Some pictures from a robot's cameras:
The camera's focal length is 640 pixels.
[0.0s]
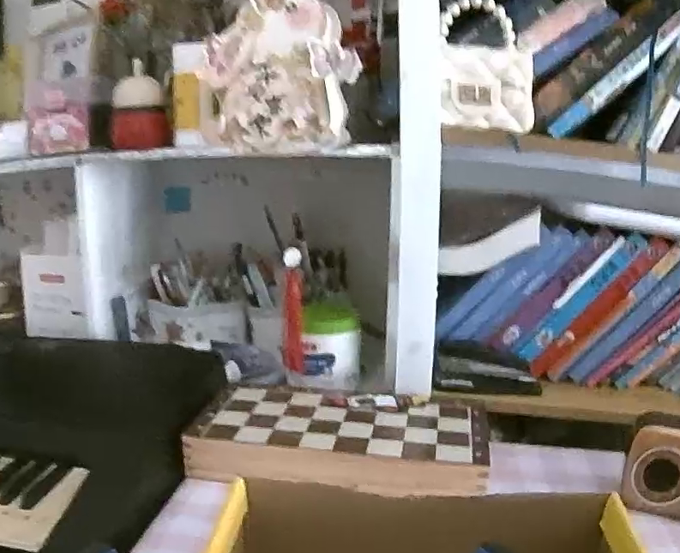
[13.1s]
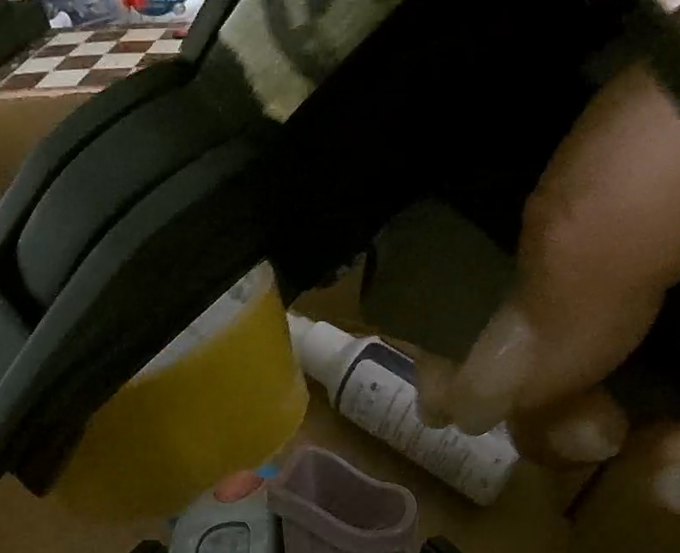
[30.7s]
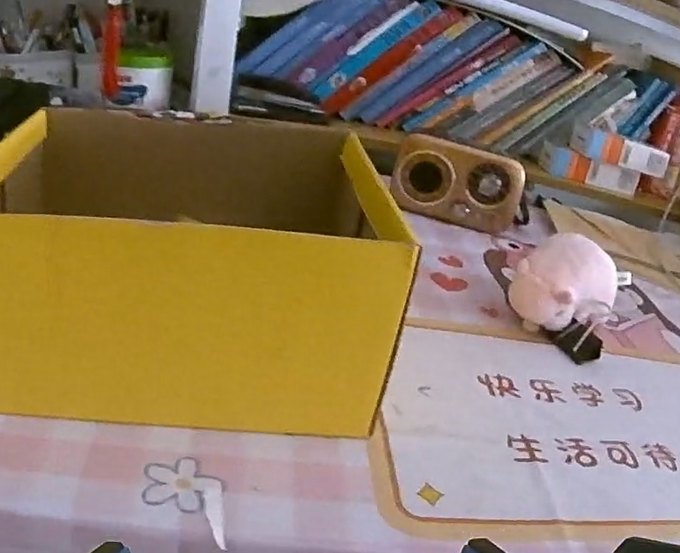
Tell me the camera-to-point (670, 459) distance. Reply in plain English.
It's 38.3 cm away.

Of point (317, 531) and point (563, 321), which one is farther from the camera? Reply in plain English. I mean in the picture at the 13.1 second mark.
Point (317, 531) lies farther out.

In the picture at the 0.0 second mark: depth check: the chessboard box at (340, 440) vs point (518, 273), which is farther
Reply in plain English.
Point (518, 273) is farther.

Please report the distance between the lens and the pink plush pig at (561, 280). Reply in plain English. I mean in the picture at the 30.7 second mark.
The depth is 46.5 cm.

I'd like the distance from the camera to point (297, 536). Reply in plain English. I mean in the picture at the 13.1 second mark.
About 11.2 cm.

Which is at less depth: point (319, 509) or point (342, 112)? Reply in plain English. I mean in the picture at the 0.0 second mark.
Going with point (319, 509).

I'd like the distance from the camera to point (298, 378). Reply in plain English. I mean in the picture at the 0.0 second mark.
75.6 cm from the camera.

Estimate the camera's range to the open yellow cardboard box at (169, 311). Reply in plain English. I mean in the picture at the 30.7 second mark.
It's about 28.9 cm away.

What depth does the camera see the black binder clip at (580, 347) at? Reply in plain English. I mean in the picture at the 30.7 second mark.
47.2 cm, roughly.

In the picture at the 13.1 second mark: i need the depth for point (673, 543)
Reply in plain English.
Estimated at 15.4 cm.

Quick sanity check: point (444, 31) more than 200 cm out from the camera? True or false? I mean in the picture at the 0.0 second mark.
False

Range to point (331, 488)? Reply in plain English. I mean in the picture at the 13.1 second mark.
Depth: 12.5 cm.

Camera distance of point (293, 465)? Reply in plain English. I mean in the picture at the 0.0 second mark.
It's 55.3 cm away.

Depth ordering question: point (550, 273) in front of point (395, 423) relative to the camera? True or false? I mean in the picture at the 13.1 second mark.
True

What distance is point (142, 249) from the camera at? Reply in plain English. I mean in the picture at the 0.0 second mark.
I'd estimate 90.4 cm.

